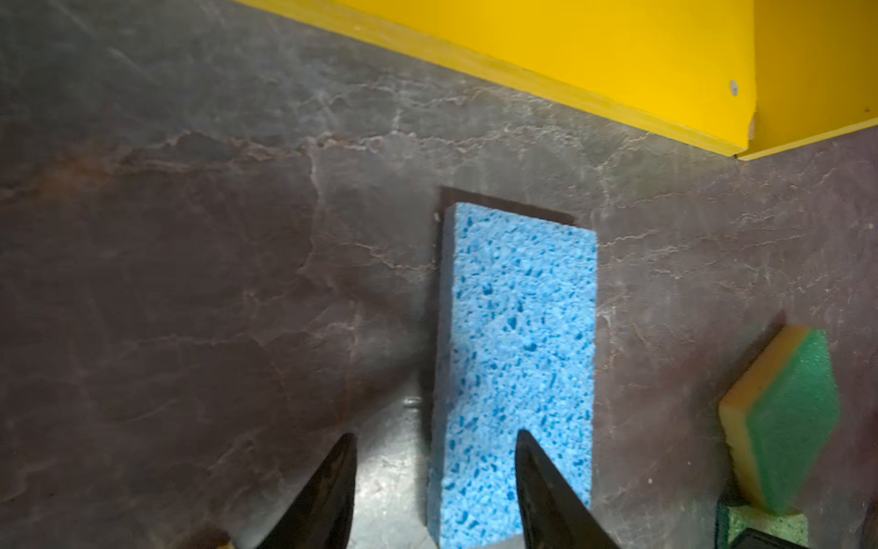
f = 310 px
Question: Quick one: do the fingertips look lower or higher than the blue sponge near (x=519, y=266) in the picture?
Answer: lower

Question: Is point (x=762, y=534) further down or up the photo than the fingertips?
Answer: down

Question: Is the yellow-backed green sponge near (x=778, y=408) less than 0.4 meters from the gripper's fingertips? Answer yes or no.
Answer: yes

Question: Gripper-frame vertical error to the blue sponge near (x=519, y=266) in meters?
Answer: 0.033 meters up

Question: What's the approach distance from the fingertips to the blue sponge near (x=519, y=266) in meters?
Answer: about 0.051 meters

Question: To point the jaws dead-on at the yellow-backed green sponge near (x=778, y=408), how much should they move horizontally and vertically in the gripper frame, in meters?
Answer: 0.223 meters right, then 0.077 meters down

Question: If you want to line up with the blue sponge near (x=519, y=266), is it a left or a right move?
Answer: right

